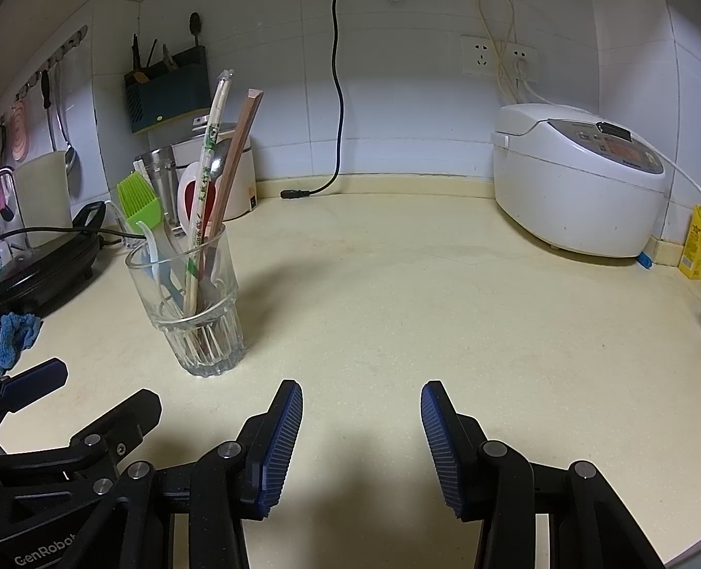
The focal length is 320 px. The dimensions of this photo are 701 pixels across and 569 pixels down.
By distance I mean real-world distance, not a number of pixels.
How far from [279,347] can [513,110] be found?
470 millimetres

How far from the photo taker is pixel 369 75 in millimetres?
561

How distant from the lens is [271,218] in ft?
1.936

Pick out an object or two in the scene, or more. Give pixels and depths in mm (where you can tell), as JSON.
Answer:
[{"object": "glass", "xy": [190, 298]}, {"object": "white rice cooker", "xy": [578, 184], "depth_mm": 306}, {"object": "loose black cord", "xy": [341, 113]}]

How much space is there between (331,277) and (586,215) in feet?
1.106

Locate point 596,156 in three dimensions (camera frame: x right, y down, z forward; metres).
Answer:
(0.292, -0.162, 0.275)

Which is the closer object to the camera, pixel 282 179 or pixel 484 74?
pixel 484 74

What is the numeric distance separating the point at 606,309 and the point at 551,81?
0.535 meters

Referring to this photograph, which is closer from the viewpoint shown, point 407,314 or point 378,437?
point 378,437

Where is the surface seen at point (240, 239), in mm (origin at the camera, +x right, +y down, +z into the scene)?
(-187, -78, 515)

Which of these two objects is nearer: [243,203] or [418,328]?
[418,328]

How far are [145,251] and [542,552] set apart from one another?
1.091 ft

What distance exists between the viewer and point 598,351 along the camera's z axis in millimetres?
221

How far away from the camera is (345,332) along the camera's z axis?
0.279 m

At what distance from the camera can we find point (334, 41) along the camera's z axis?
0.496m

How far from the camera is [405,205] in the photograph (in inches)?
23.85

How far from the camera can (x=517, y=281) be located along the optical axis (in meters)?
0.335

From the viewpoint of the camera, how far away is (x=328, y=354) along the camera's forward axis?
0.256 metres
